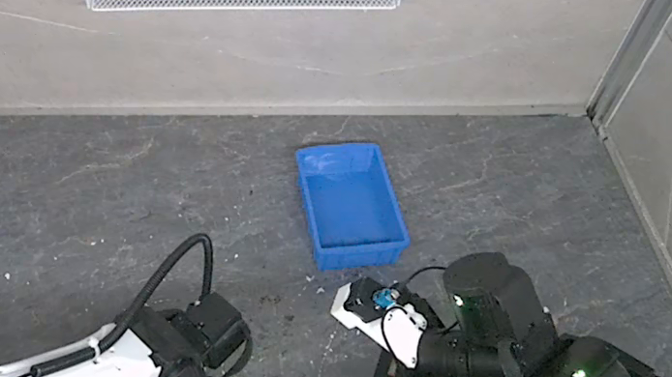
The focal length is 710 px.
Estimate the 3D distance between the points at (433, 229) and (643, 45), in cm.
45.6
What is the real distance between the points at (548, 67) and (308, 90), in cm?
40.7
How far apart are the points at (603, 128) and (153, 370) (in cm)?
103.4
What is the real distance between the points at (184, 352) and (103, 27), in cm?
67.1
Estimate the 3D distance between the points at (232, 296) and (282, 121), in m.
0.356
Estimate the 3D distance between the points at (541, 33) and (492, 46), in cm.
7.9
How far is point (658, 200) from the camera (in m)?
1.132
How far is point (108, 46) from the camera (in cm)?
116.4
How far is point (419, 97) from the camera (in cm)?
126.6
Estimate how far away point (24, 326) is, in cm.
97.4
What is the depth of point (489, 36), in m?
1.152
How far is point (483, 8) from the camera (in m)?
1.107
